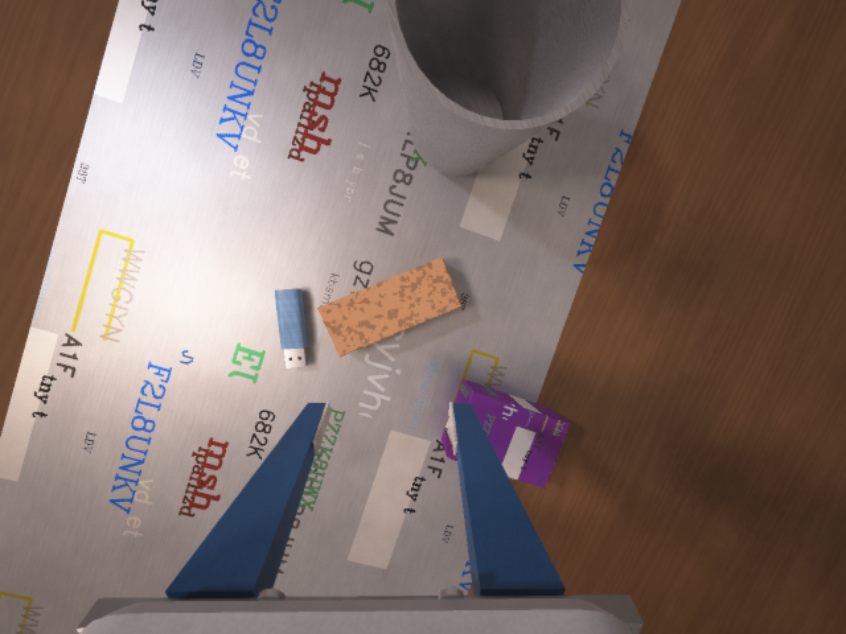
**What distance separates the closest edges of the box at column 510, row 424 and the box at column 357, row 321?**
5 cm

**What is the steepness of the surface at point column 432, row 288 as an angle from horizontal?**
0°

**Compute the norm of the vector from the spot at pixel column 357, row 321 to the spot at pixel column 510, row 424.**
11 cm

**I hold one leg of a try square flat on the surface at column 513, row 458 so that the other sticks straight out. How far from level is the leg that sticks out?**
90°

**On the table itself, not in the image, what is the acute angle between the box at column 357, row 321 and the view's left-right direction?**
22°

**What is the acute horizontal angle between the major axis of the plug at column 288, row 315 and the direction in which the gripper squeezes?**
85°

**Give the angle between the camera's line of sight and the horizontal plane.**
83°

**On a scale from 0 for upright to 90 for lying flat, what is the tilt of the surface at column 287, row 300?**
89°

